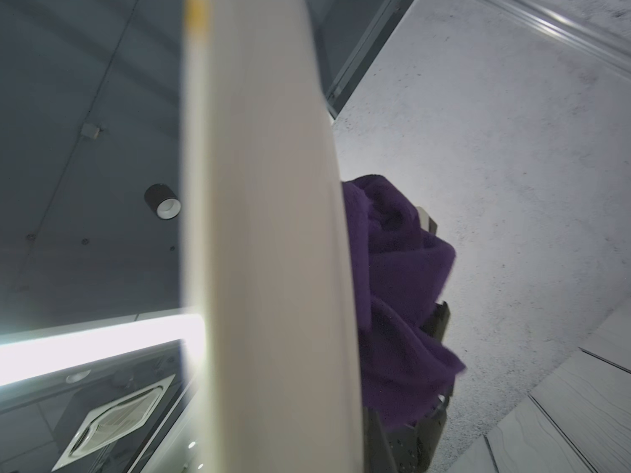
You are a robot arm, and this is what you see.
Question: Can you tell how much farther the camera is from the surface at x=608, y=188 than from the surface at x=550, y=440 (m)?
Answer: About 0.121 meters

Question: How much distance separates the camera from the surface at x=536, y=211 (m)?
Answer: About 0.597 meters

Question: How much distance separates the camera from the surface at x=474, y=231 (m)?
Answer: About 0.666 meters

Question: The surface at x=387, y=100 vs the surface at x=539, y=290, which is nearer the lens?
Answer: The surface at x=539, y=290

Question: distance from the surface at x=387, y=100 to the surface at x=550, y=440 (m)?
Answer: About 0.675 meters

